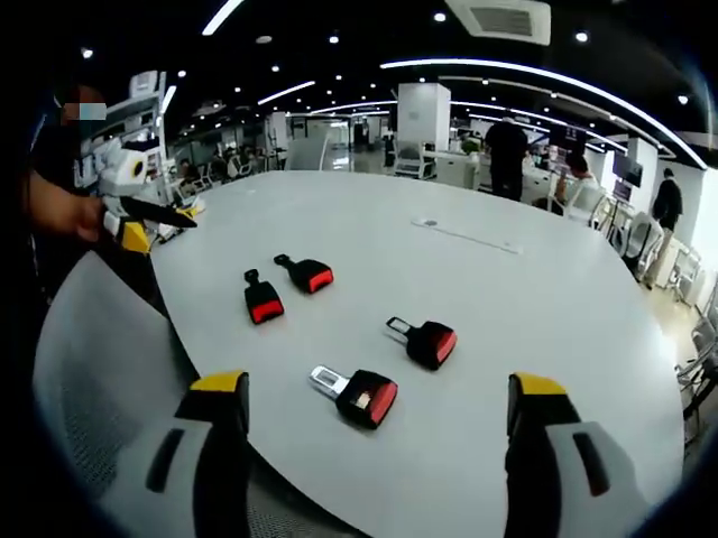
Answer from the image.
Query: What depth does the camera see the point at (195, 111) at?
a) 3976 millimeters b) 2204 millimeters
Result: a)
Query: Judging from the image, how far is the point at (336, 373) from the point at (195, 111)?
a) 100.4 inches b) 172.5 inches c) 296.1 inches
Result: c)
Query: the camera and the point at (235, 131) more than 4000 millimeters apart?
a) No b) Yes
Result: b)
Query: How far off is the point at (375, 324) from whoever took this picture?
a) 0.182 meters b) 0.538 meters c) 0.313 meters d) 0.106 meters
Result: c)
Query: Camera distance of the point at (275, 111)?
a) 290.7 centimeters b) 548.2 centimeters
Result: b)
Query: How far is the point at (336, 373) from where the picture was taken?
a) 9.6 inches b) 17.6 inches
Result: a)
